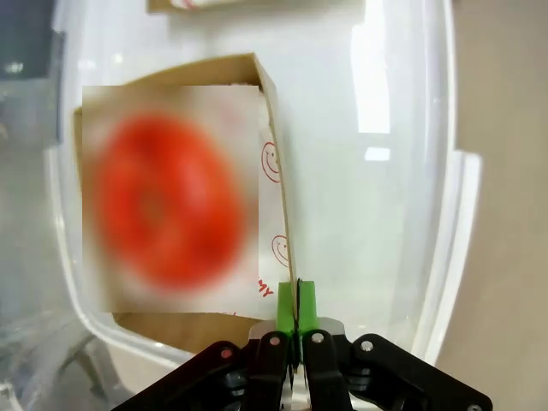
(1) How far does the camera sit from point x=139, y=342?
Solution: 9.4 in
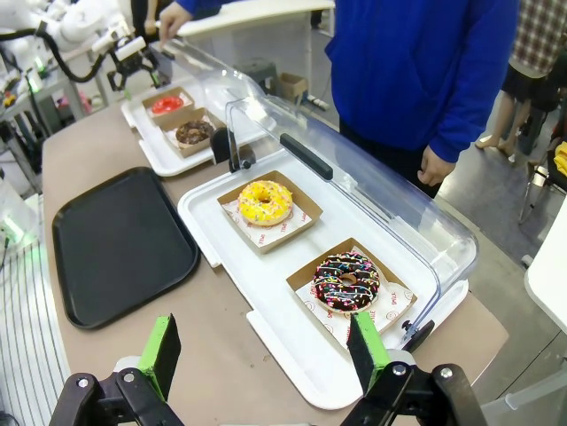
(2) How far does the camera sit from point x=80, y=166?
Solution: 28.5 in
